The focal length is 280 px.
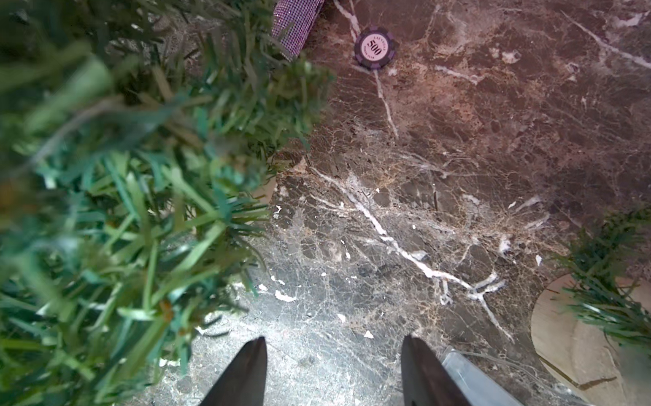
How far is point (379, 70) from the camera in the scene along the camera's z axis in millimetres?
279

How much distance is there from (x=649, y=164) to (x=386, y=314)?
0.263 metres

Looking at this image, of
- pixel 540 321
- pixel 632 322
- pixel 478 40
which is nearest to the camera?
pixel 632 322

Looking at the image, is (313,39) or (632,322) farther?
(313,39)

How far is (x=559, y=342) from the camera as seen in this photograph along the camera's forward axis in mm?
225

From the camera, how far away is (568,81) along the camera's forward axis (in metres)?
0.256

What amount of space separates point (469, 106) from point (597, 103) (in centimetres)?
11.1

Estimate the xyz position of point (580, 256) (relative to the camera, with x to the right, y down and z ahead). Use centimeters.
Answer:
(15.4, 3.0, 16.9)

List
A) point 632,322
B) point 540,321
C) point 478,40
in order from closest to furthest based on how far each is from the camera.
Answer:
point 632,322 → point 540,321 → point 478,40

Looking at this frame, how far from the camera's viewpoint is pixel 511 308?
9.90 inches

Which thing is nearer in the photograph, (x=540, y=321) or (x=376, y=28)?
(x=540, y=321)

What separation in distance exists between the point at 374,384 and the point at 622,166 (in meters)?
0.287

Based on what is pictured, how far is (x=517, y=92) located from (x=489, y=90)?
0.081 ft

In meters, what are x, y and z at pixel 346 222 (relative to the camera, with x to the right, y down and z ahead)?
(0.020, 0.017, 0.275)

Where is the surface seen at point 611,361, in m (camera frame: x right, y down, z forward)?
(0.196, 0.101, 0.193)

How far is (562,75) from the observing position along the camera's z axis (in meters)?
0.257

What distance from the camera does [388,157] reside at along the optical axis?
273 mm

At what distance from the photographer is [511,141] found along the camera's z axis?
25.9cm

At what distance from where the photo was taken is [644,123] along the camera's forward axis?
9.67 inches

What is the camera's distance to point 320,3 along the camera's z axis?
26.8 centimetres

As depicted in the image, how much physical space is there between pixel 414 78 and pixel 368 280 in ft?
0.617

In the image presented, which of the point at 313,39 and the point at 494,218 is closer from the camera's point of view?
the point at 494,218

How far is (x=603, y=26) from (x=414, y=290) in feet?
0.949
